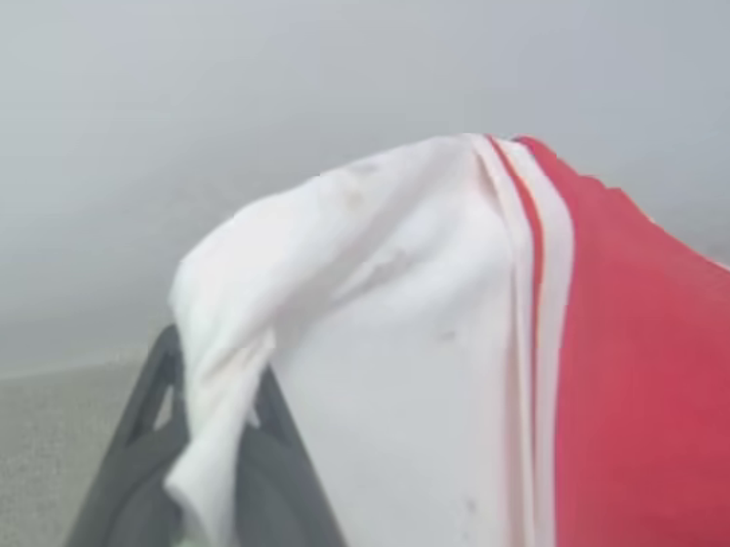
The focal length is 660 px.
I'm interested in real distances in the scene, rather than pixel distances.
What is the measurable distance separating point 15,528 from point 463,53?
1.405ft

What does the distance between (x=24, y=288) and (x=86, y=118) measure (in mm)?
159

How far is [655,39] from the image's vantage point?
560mm

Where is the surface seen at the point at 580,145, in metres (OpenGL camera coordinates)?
(0.176, 0.107, -0.601)

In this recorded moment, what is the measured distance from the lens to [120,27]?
40.3 cm

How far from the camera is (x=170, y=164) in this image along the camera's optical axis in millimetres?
474

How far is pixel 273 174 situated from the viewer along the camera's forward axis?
1.672 feet

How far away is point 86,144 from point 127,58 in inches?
2.71

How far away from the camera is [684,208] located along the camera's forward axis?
698 mm

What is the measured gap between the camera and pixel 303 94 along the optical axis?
479mm

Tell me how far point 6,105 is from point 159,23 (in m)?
0.116

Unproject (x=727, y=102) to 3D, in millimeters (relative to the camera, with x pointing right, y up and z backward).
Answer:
(305, 146, -630)

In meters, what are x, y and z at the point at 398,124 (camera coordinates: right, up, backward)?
(0.023, 0.114, -0.522)

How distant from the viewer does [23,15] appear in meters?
0.377

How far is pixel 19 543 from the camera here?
0.902 ft

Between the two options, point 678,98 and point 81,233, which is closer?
point 81,233

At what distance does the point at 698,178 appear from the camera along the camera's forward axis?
0.677 m

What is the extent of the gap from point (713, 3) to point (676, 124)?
0.102 meters

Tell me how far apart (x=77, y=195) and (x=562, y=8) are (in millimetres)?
379
